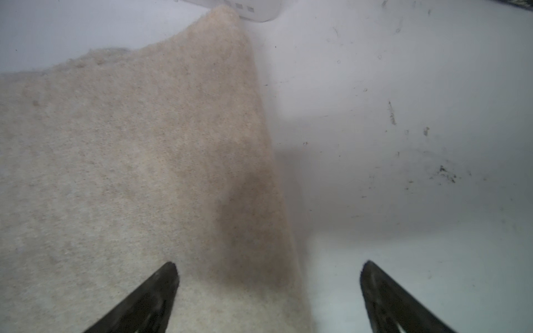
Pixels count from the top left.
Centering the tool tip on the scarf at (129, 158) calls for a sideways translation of 4 inches left.
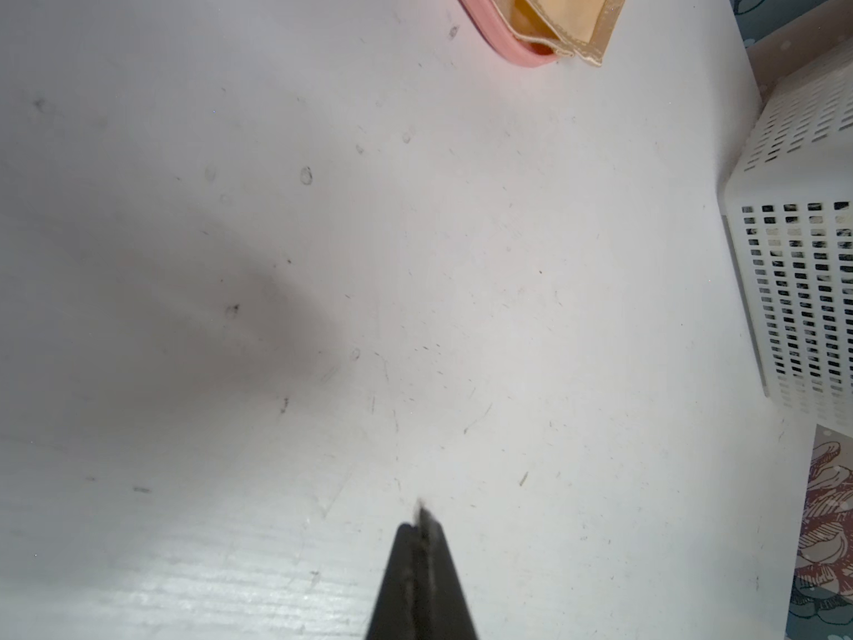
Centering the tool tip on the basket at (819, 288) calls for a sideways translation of 13 inches right.
